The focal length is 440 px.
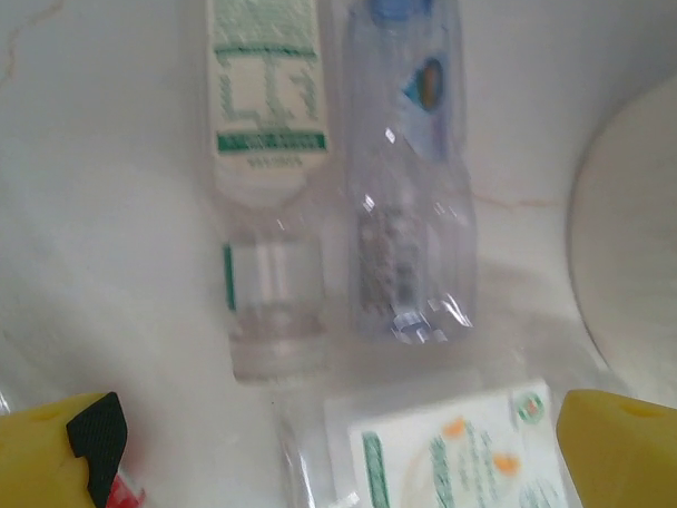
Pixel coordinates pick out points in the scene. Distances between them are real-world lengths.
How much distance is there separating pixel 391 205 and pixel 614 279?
5.16 inches

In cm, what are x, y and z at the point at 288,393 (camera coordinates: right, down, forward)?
(-2.3, 6.6, 20.7)

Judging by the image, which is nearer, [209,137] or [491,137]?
[209,137]

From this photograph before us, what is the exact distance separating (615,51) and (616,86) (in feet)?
0.074

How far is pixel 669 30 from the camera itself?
0.279m

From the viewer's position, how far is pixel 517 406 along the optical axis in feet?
0.576

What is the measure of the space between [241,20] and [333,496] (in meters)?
0.206

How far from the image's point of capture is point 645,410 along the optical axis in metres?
0.079

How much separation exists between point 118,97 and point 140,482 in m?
0.175

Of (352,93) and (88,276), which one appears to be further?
(352,93)

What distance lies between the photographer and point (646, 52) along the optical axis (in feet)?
0.896

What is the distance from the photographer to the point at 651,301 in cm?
19.9

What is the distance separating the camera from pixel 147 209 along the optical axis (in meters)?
0.201

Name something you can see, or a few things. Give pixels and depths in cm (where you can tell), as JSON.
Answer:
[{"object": "flat white-labelled bottle", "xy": [454, 462], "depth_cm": 16.8}, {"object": "blue-capped clear bottle", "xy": [410, 195]}, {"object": "green-and-white labelled bottle", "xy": [267, 152], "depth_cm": 15.3}]

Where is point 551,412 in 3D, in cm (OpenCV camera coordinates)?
(8.7, 6.5, 17.9)

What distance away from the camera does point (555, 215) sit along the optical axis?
248mm

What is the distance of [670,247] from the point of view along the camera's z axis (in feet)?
0.635

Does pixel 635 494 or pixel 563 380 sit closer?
pixel 635 494
